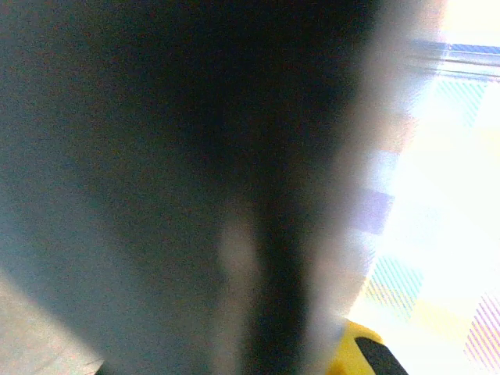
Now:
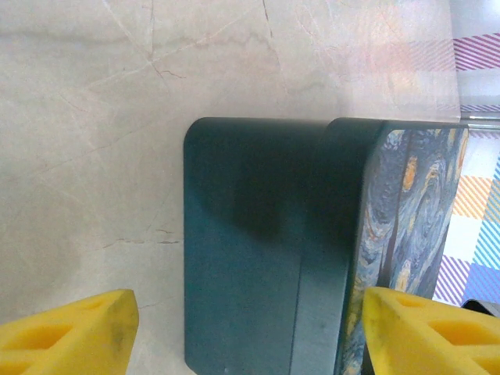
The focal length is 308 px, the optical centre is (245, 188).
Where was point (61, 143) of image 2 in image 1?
out of view
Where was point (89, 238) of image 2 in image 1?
out of view
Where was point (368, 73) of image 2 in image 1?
out of view
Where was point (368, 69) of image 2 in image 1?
out of view
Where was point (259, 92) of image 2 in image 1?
out of view
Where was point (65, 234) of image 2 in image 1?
out of view
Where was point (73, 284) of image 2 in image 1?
out of view
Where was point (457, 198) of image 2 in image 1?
[391, 135]
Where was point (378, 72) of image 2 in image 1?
out of view
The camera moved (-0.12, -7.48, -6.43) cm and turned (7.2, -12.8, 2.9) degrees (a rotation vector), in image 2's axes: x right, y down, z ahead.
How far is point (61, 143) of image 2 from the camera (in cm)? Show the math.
Same point in image 1: out of view, so can't triangulate
Estimated depth ~ 9.1 cm
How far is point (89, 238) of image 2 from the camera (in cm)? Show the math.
Same point in image 1: out of view, so can't triangulate
Estimated depth ~ 10.2 cm
